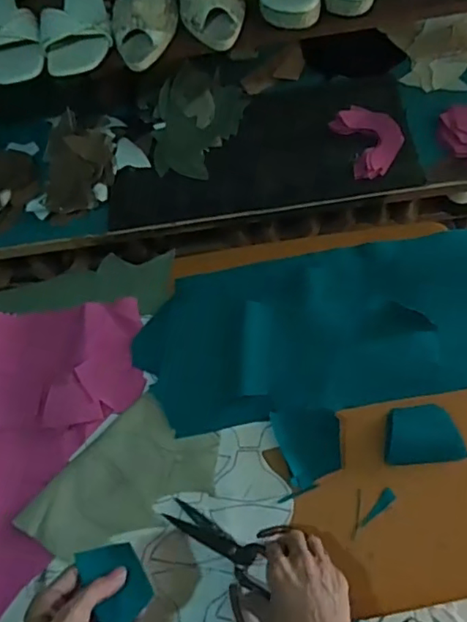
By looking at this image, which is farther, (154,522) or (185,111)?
(185,111)

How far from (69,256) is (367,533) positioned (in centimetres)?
79.0

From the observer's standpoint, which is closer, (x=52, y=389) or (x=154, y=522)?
(x=154, y=522)

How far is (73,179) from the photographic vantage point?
3.264ft

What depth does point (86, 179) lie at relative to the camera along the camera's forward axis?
0.994 m

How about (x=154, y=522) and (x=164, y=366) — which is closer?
(x=154, y=522)

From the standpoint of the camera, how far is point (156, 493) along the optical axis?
69.9cm

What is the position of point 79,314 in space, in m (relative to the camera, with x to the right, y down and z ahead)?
(-0.214, 0.005, 0.811)

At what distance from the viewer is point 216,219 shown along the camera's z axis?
0.956m

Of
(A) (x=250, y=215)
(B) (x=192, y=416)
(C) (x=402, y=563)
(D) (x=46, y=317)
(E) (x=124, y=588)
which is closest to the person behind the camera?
(E) (x=124, y=588)

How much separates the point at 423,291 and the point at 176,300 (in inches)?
13.32

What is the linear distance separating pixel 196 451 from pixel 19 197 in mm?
579

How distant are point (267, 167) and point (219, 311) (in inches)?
14.39

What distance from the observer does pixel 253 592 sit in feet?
2.079

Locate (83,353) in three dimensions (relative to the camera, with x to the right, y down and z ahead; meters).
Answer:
(-0.199, 0.056, 0.780)

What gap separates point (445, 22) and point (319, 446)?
84.4 centimetres

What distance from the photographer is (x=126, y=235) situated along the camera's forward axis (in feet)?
3.348

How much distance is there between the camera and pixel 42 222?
1007 mm

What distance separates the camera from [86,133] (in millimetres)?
983

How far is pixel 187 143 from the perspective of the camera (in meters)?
1.019

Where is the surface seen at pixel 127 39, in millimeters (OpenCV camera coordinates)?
(-143, -369, 778)

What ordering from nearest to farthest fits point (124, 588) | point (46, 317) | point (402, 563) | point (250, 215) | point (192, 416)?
point (124, 588) < point (402, 563) < point (192, 416) < point (46, 317) < point (250, 215)

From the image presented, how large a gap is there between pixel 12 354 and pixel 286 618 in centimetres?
49.1
